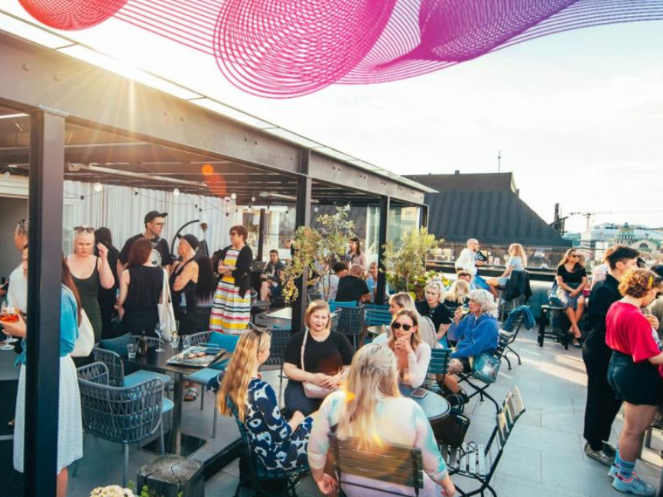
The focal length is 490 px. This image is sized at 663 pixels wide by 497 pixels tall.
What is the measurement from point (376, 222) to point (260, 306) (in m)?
11.4

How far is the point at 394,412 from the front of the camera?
2413mm

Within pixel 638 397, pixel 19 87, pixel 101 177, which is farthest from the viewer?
pixel 101 177

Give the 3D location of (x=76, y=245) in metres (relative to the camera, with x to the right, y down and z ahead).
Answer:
(-2.09, -0.02, 3.68)

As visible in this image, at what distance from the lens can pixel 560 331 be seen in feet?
28.3

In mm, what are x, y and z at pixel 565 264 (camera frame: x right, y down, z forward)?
(3422, 248, 8092)

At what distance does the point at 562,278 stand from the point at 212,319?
563cm

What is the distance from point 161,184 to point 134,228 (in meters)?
1.85

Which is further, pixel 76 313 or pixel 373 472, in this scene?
pixel 76 313

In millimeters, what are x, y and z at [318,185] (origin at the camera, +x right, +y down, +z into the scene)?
(-284, -1083, 8442)

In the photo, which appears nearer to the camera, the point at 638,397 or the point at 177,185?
the point at 638,397

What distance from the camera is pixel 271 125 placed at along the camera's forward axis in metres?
4.14

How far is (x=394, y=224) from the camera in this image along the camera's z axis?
15974 millimetres

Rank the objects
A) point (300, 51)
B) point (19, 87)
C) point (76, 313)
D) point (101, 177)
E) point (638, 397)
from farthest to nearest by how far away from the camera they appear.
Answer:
point (101, 177) > point (638, 397) > point (76, 313) > point (19, 87) > point (300, 51)

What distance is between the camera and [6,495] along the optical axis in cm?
285

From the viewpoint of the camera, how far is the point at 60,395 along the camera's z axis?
249 centimetres

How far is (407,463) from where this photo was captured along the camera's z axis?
229 centimetres

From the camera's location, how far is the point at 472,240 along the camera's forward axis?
8884mm

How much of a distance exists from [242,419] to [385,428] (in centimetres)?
85

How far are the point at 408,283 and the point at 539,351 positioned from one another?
2.28 meters

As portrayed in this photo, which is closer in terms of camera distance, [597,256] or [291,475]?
[291,475]

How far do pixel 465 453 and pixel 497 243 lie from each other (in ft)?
64.0

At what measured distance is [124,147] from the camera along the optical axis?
4796mm
